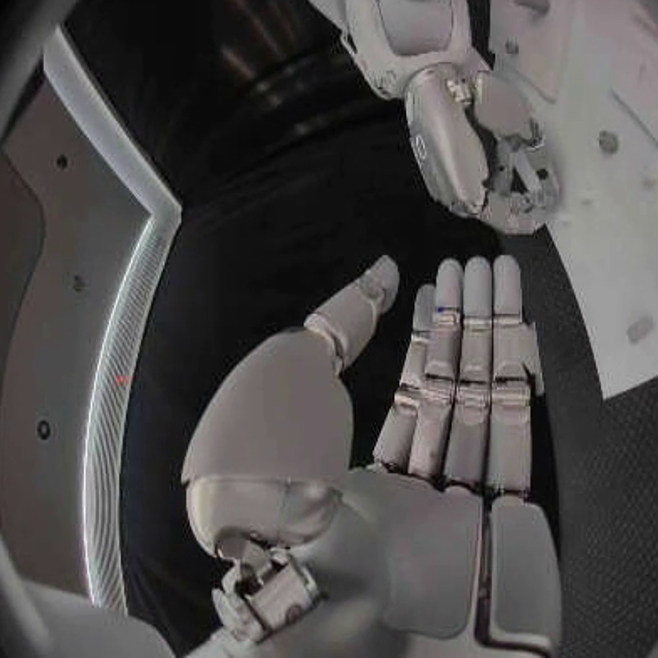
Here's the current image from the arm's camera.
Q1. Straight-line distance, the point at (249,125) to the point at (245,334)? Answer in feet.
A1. 3.6 ft

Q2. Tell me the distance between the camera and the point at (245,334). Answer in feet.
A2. 3.2 ft

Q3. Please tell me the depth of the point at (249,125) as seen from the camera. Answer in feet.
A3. 4.0 ft

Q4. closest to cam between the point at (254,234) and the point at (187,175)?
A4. The point at (254,234)

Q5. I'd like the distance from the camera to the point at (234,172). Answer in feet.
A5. 5.0 ft

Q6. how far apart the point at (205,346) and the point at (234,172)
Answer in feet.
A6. 3.6 ft

